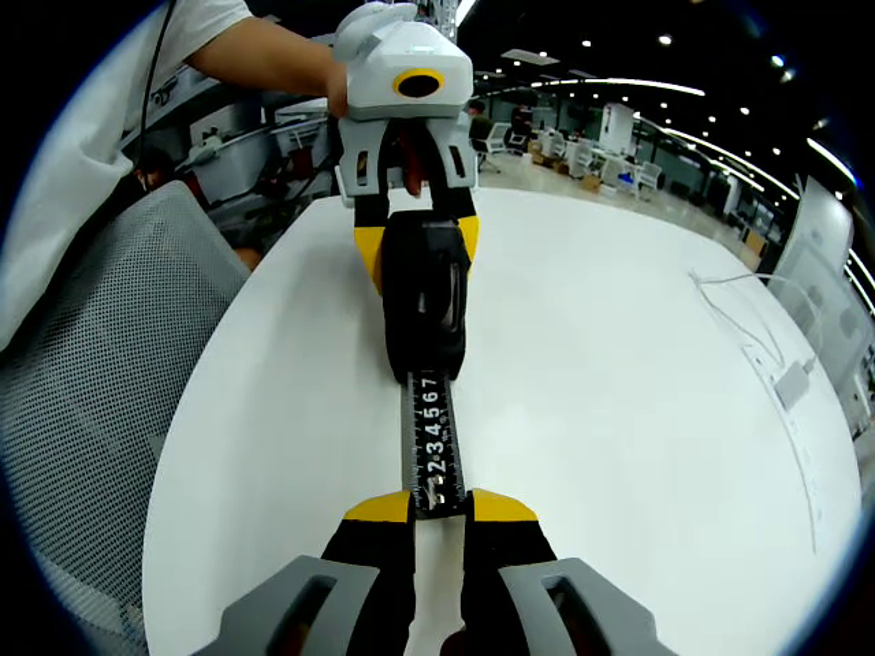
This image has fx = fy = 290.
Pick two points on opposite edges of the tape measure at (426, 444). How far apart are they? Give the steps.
True size ~ 2.2 cm
Edge pixels: (409, 447), (457, 440)
Apparent size = sqrt((457 - 409)**2 + (447 - 440)**2) = 49 px
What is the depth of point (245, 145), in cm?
71.4
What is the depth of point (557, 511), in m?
0.118
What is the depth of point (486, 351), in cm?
19.0
